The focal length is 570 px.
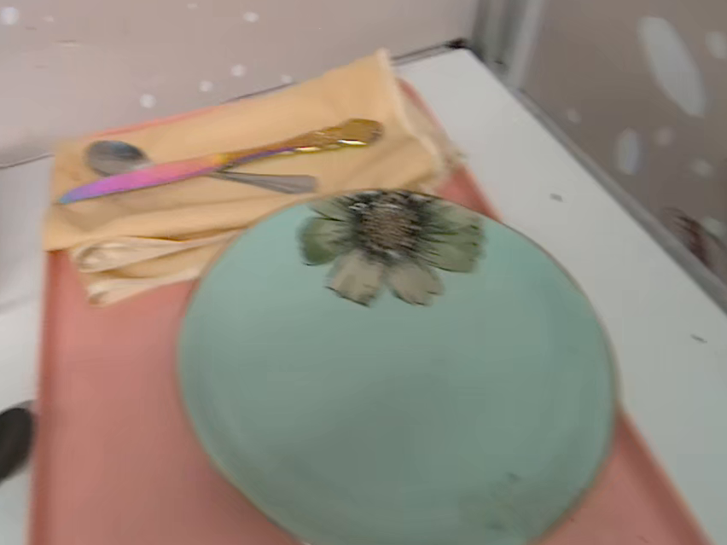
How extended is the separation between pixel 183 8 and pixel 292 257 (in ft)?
0.724

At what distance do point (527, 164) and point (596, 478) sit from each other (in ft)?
0.692

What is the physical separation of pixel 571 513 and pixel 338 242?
167 millimetres

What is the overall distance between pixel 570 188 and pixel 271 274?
0.642 ft

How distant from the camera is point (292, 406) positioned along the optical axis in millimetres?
281

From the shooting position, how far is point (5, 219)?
14.12 inches

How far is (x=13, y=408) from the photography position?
0.260m

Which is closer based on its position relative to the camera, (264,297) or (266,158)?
(264,297)

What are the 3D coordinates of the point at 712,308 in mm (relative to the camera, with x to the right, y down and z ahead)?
(168, 17, 350)

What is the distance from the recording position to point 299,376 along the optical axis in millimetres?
292

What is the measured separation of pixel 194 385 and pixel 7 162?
29.6 centimetres

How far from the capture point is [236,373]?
28.4 centimetres

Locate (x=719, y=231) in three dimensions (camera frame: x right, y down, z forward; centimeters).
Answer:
(20.5, -2.3, 42.0)

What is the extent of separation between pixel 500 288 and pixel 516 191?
0.092 m

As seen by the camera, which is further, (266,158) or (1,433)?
(266,158)

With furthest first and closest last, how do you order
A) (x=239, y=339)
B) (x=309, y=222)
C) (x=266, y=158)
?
(x=266, y=158)
(x=309, y=222)
(x=239, y=339)

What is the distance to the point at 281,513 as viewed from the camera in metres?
0.237

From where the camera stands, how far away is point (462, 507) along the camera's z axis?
0.256 metres

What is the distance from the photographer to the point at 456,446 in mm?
275

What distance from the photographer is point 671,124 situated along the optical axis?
427mm

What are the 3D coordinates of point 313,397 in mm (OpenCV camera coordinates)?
(-26, 57, 285)

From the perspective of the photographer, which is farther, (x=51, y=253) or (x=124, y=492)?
(x=51, y=253)

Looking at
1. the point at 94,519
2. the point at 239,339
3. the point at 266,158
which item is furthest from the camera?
the point at 266,158
